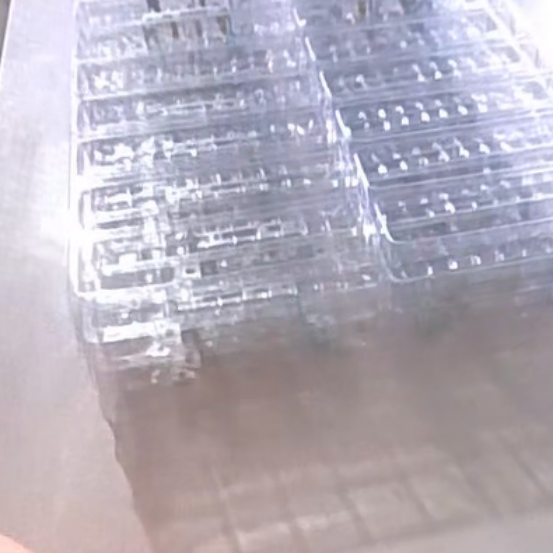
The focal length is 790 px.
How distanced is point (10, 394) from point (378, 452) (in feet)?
0.740

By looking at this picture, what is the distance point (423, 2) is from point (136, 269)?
39.1 cm

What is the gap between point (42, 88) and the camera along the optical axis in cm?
75.7

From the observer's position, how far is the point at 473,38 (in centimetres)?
64.6

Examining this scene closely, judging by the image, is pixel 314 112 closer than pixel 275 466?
No

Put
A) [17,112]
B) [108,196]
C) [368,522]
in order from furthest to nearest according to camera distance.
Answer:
[17,112] → [108,196] → [368,522]

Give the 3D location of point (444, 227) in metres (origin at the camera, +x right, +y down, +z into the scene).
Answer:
(0.106, -0.031, 0.493)

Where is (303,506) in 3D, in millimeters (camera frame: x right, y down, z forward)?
(14, 120, 404)

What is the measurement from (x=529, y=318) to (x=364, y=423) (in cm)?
13.2

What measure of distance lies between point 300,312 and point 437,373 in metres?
0.090

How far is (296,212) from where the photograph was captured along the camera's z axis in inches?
19.96

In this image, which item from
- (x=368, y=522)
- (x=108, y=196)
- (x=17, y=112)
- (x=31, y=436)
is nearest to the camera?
(x=368, y=522)

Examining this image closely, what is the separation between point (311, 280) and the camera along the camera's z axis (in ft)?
1.506

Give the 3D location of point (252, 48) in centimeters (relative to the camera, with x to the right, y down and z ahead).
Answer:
(-1.7, -18.7, 68.5)

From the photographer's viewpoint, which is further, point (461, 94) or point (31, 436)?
point (461, 94)

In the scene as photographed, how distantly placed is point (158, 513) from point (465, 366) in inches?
7.75

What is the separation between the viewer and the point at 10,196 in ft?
2.056

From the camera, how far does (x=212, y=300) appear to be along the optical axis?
455 mm

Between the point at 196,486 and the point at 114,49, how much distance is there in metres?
0.407

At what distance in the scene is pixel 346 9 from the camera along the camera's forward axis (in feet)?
2.271

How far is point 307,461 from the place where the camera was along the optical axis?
0.424m

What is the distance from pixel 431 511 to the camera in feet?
1.288

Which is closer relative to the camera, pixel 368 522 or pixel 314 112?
pixel 368 522
